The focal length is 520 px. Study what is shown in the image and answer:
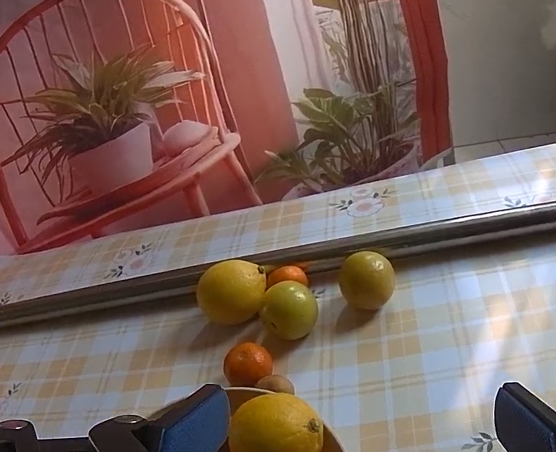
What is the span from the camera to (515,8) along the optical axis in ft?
4.180

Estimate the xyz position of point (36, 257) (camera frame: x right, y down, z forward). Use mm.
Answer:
(-351, 39, 703)

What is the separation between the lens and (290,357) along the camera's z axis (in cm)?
40.8

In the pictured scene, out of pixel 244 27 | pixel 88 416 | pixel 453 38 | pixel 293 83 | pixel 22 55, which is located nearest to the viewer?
pixel 88 416

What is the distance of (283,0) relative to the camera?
33.56 inches

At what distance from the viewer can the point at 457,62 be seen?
1.381 m

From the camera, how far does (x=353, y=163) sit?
1051 mm

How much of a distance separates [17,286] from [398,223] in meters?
0.500

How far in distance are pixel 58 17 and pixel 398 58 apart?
0.643m

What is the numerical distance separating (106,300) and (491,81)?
1281 mm

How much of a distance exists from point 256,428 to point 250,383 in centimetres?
8.2

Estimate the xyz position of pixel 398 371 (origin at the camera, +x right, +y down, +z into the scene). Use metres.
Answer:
(0.086, 0.106, 0.364)

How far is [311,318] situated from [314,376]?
0.046m

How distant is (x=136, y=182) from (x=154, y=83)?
0.541 ft

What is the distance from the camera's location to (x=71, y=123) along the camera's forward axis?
2.509 ft

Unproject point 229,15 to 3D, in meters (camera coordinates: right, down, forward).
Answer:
(-0.088, -0.348, 0.820)

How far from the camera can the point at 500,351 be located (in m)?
0.346

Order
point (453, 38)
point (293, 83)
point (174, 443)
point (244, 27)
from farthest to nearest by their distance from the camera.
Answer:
1. point (453, 38)
2. point (293, 83)
3. point (244, 27)
4. point (174, 443)

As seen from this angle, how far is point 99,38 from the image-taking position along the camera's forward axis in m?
0.734

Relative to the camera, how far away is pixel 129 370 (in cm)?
45.1

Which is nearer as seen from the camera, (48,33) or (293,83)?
(48,33)

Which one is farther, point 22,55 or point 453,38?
point 453,38

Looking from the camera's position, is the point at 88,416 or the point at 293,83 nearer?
the point at 88,416
